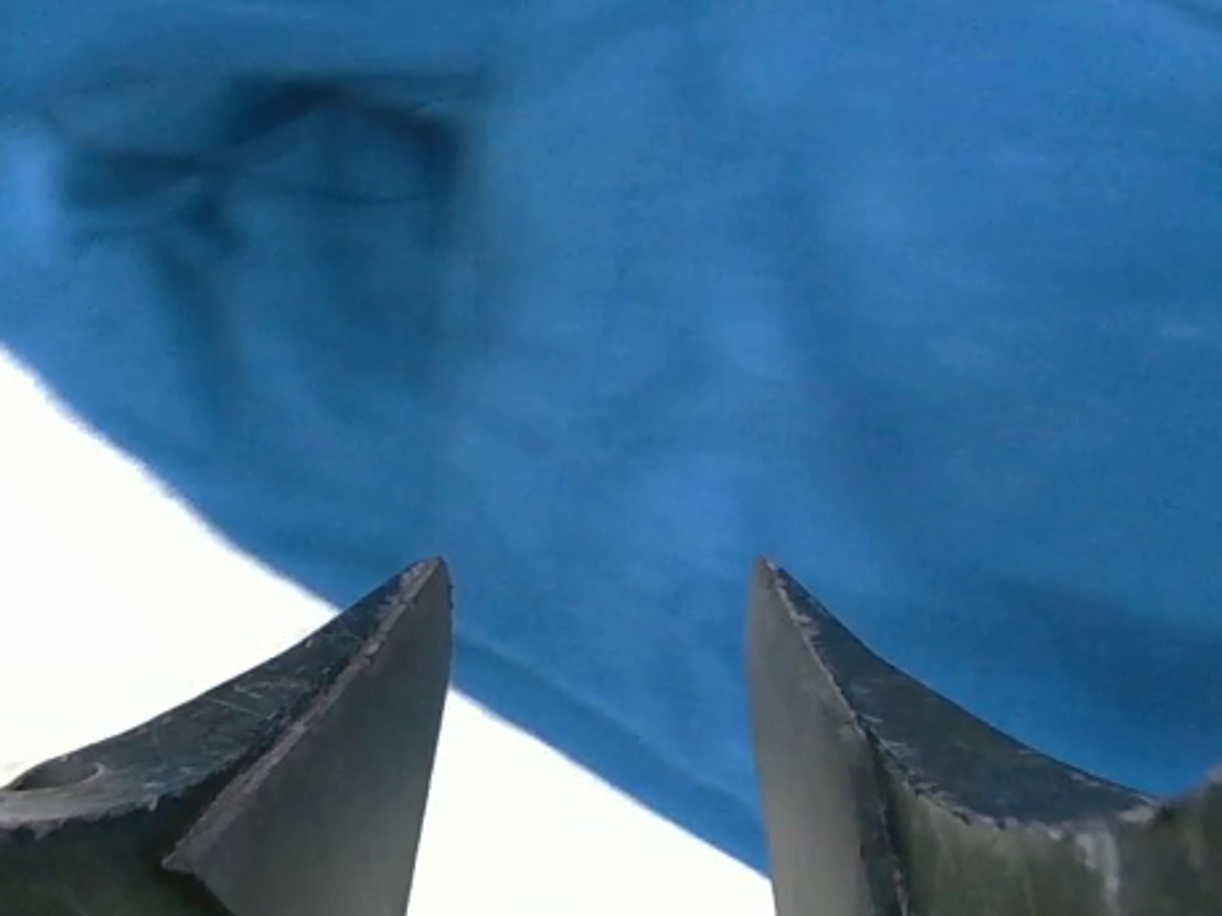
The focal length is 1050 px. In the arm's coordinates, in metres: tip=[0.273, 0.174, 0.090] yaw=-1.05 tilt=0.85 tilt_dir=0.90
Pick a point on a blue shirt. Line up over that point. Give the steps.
Blue shirt: at (823, 227)
Spot straight below the gripper: (751, 515)
Offset right in the picture ≈ 0.014 m
Offset up in the picture ≈ 0.057 m
Picture right, in the arm's axes = (cos(yaw), sin(yaw)) = (cos(-1.05), sin(-1.05)) = (0.498, -0.867)
Picture up, in the arm's axes = (-sin(yaw), cos(yaw)) = (0.867, 0.498)
Move = offset right × picture right + offset up × picture up = 0.014 × (0.498, -0.867) + 0.057 × (0.867, 0.498) = (0.056, 0.016) m
Target = tip + move = (0.273, 0.174) + (0.056, 0.016) = (0.329, 0.190) m
Length of the move = √(0.056² + 0.016²) = 0.058 m
Lined up already (within 0.02 m)? 0.058 ≥ 0.02, so no
